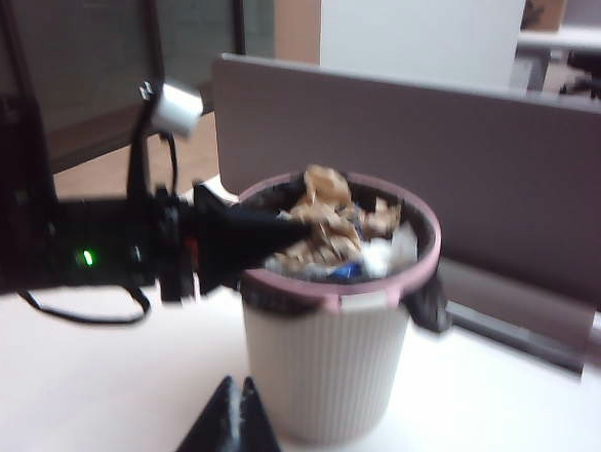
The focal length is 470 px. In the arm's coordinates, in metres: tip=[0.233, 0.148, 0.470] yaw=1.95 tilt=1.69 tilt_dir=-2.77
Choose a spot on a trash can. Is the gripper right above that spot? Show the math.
Trash can: pixel (324, 339)
Going straight down, the gripper lands: below the image
Error right in the image ≈ 0.039 m
Error up in the image ≈ 0.302 m
Image right, in the arm's axes = (cos(yaw), sin(yaw)) = (cos(1.95), sin(1.95)) = (-0.370, 0.929)
Image up, in the arm's axes = (-sin(yaw), cos(yaw)) = (-0.929, -0.370)
Move = error right × image right + error up × image up = 0.039 × (-0.370, 0.929) + 0.302 × (-0.929, -0.370) = (-0.295, -0.076) m
New position = tip + move = (0.233, 0.148) + (-0.295, -0.076) = (-0.062, 0.072) m
Distance to move = √((-0.295)² + (-0.076)²) = 0.305 m
Lined up (within 0.02 m)? 0.305 ≥ 0.02, so no
